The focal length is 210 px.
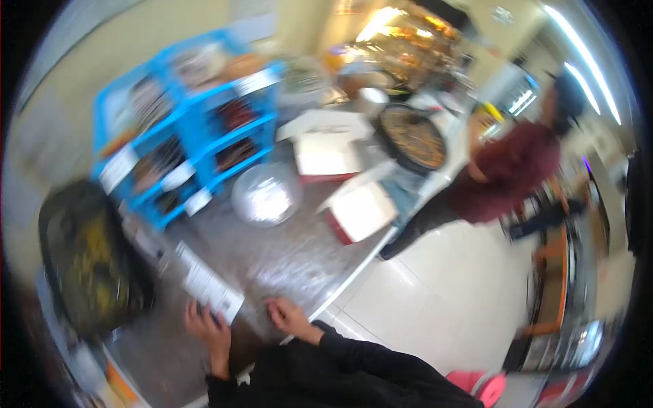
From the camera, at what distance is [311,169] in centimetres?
61.5

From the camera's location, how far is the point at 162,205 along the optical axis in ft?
1.50

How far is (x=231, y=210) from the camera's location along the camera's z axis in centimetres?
53.2

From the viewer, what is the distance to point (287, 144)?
62.2 centimetres

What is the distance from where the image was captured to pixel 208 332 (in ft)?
1.16

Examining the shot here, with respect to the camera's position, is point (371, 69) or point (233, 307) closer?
point (233, 307)

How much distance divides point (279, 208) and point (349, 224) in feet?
0.63

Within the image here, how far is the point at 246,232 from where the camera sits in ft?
1.74

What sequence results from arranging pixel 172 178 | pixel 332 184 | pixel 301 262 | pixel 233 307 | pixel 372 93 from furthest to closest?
pixel 372 93 → pixel 332 184 → pixel 301 262 → pixel 233 307 → pixel 172 178

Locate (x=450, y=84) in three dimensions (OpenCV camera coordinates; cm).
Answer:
(99.8, -91.4, 121.7)

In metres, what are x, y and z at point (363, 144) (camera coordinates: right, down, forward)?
(0.140, -0.197, 0.691)

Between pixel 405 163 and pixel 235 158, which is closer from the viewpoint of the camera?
pixel 235 158

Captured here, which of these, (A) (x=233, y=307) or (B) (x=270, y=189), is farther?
(B) (x=270, y=189)

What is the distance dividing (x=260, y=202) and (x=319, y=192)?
178 mm

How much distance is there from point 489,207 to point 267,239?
1422mm

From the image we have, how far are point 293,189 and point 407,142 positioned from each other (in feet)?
1.69

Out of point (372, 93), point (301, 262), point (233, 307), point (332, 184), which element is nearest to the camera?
point (233, 307)

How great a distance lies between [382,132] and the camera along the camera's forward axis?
0.76 meters

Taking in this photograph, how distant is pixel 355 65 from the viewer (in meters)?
0.72

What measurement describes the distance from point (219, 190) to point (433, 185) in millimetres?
813

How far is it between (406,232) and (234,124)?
3.646 ft

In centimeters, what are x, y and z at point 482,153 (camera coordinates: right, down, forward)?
(58.8, -18.0, 58.6)

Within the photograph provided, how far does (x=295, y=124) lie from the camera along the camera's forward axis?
58.2cm
